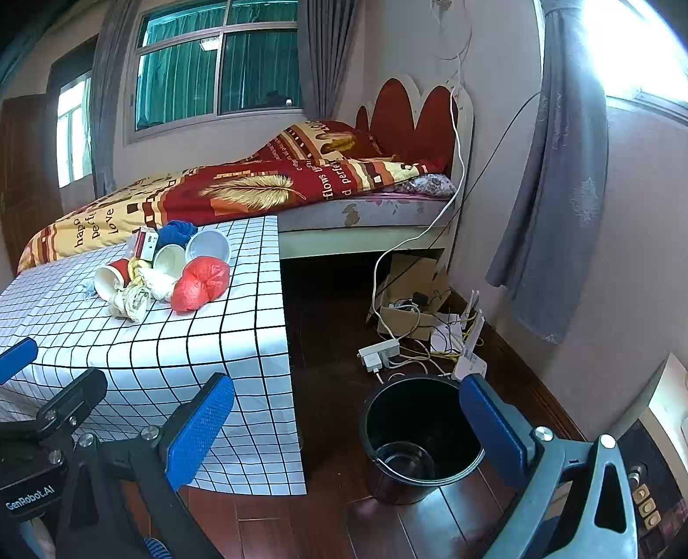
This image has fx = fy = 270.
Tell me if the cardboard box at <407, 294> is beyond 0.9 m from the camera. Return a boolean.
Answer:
True
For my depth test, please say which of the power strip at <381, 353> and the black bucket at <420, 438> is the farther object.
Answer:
It would be the power strip.
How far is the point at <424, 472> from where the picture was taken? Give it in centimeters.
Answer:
51.0 cm, roughly.
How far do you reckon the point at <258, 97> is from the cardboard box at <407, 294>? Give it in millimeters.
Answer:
Roughly 2019 mm in a straight line.
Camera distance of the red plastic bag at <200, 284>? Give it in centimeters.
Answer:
It's 33.9 cm away.
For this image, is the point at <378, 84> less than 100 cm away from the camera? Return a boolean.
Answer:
False
